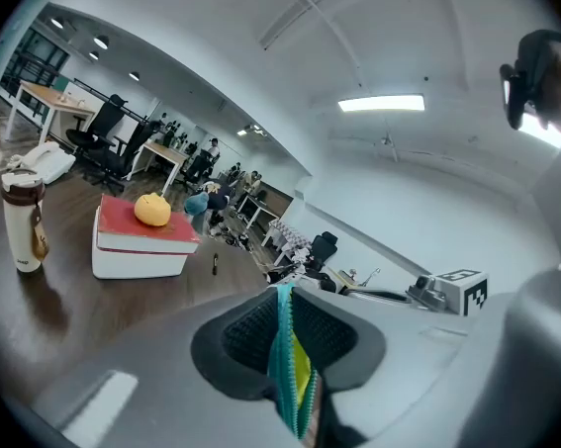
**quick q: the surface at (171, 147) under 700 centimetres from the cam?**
yep

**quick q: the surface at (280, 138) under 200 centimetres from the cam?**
nope

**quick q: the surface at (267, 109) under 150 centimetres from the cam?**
nope

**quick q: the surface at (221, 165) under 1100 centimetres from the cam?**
yep

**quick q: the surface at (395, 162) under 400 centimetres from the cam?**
yep

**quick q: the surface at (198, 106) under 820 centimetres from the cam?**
yep

